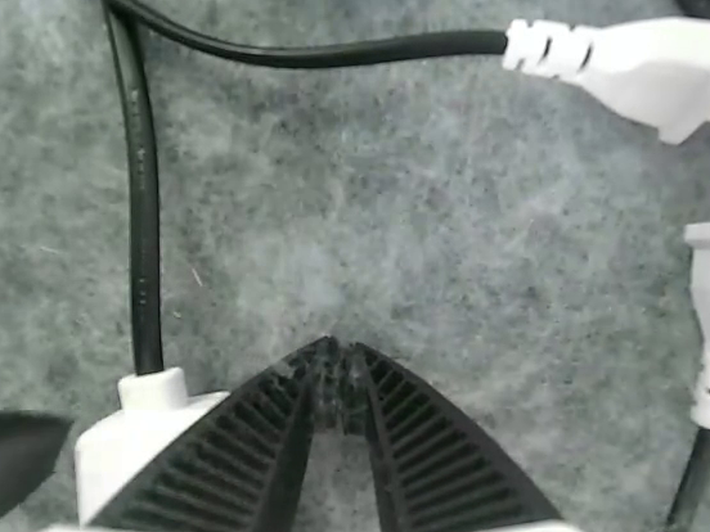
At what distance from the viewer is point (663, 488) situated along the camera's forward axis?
119 millimetres

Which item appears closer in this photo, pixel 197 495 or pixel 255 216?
pixel 197 495

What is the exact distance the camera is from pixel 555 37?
0.100m

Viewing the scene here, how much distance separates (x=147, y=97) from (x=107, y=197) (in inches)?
0.84

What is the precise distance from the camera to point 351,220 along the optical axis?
0.117 meters

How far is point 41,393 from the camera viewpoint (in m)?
0.122

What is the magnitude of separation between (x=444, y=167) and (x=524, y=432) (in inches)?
2.25

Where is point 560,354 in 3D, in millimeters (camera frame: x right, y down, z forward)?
(42, 18, 118)

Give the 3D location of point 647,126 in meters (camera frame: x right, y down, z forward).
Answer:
(0.058, -0.028, 0.114)

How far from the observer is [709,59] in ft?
0.306

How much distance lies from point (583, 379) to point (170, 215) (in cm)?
9.1

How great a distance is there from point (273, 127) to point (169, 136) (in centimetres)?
2.1

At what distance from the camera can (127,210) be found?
0.390 ft

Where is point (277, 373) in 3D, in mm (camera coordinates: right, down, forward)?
(-15, 21, 112)

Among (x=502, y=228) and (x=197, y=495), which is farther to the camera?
(x=502, y=228)

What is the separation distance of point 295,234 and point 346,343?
0.97 inches

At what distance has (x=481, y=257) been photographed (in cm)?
11.7

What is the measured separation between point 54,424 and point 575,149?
0.113 metres

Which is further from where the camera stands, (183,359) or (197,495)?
(183,359)

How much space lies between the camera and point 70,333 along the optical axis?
0.121 metres

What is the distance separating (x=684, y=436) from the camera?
118mm
